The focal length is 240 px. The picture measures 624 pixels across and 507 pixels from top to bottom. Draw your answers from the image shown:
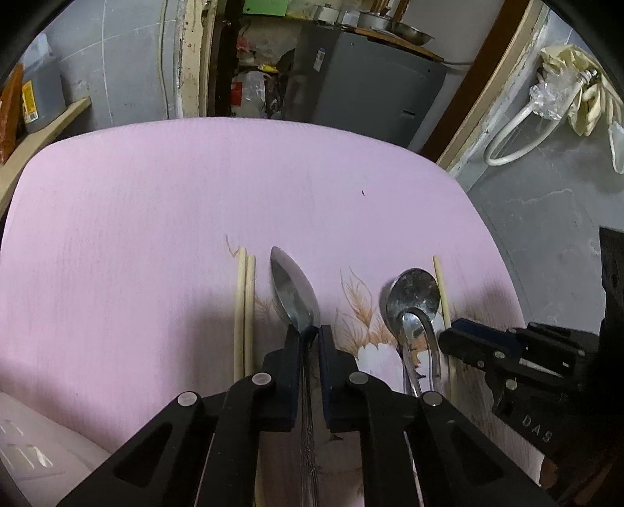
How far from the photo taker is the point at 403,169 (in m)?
0.210

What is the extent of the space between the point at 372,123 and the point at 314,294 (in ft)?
3.096

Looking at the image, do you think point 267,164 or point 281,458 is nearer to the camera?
point 281,458

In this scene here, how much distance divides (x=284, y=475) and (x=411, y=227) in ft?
0.633

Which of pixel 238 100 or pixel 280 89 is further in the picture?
pixel 280 89

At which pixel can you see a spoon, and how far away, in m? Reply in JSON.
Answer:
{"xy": [294, 296], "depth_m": 0.120}

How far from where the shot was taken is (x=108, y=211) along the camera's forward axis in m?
0.111

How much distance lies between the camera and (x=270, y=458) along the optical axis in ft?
0.295

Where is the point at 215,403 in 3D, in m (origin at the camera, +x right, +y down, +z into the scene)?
(-0.032, 0.045, 0.069)

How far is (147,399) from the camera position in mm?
88

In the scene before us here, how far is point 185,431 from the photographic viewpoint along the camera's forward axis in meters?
0.051

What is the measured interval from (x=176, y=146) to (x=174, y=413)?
0.558 ft

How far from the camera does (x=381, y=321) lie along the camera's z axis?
0.142 metres

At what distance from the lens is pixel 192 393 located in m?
0.067

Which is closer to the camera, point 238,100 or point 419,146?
point 419,146

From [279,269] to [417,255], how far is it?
0.111m

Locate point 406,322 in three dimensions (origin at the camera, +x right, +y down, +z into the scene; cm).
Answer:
(6.2, 3.2, 14.0)

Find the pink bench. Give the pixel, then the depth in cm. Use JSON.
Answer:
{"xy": [156, 218], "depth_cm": 12.6}

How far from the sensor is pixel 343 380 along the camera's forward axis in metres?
0.081
